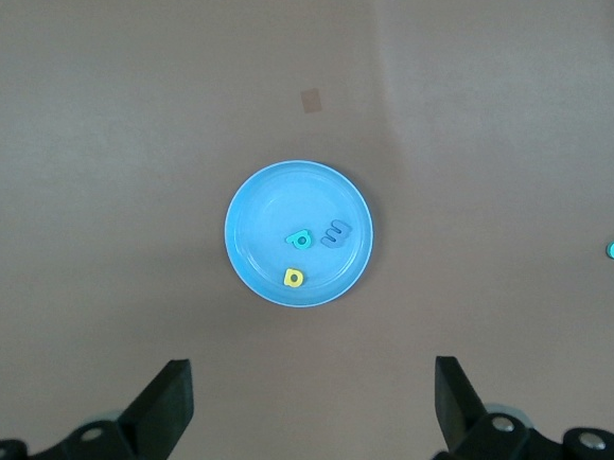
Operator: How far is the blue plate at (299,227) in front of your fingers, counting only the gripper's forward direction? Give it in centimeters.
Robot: approximately 40.1 cm
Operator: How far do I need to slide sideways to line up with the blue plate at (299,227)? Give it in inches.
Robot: 1.9 in left
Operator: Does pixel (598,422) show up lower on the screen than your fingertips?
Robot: yes
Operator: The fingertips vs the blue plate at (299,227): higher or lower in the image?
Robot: lower
